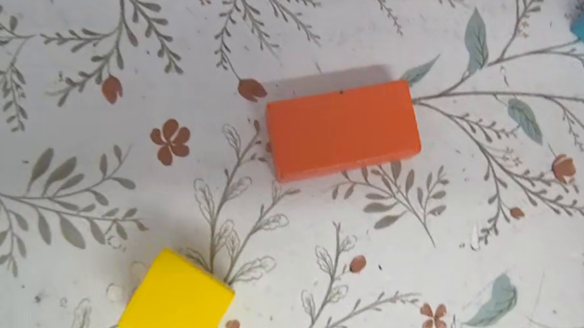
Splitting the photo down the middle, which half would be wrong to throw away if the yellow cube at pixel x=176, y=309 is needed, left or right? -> left
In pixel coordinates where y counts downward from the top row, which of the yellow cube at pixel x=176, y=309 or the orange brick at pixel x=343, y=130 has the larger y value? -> the yellow cube
